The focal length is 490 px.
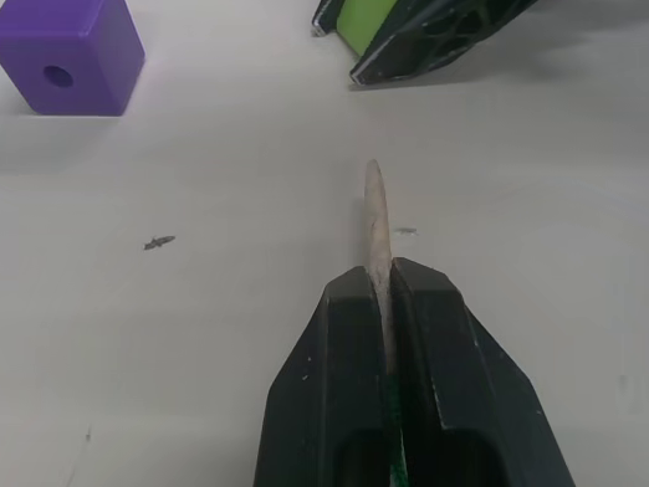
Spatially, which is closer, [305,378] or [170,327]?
[305,378]

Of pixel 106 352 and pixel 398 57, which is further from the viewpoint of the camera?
pixel 398 57

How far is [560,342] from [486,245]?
0.028 m

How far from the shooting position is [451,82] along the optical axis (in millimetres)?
154

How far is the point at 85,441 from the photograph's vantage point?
0.323 feet

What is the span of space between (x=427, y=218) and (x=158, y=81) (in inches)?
3.88

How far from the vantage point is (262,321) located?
111 mm

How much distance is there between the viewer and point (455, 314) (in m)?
0.073

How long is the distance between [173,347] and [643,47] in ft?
0.579

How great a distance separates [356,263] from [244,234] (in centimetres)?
2.9

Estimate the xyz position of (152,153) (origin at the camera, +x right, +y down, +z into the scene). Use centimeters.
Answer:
(-4.9, -2.6, 14.1)

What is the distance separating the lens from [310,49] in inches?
6.55

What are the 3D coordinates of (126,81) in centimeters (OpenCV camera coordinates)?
(-6.1, -5.0, 15.1)

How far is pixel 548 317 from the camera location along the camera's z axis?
110 mm

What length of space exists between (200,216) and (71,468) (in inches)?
2.45

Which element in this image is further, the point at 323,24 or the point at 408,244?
the point at 323,24

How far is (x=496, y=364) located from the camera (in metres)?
0.068

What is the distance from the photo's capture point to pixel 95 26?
130 mm

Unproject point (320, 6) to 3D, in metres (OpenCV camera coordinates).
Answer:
(-0.001, -0.081, 0.166)

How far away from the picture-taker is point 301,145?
141 millimetres

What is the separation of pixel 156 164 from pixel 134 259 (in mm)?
31

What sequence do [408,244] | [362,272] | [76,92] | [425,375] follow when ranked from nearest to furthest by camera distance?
[425,375] < [362,272] < [408,244] < [76,92]

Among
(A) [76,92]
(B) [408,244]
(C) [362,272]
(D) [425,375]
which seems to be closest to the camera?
(D) [425,375]
